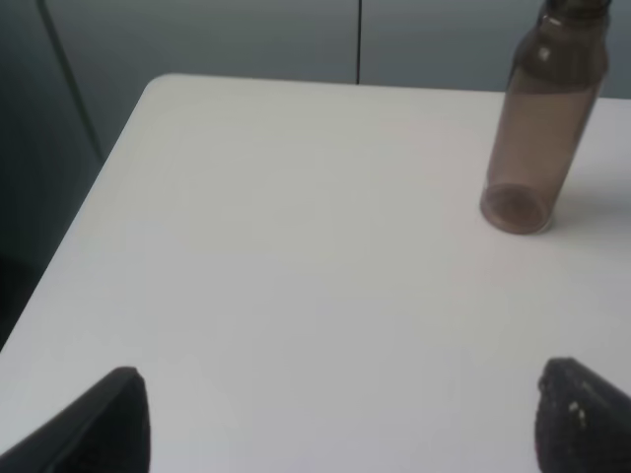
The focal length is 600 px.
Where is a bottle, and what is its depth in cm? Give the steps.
Position in the image: (562, 61)
Endpoints: (506, 98), (585, 124)
Span in pixels = √((585 - 506)² + (124 - 98)²) = 83 px
Real span ≈ 5.9 cm
Depth = focal length × real span / span in pixels = 600 × 5.9 / 83 = 42.7 cm
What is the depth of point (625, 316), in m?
0.469
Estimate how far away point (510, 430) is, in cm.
40.4
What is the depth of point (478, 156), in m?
0.597
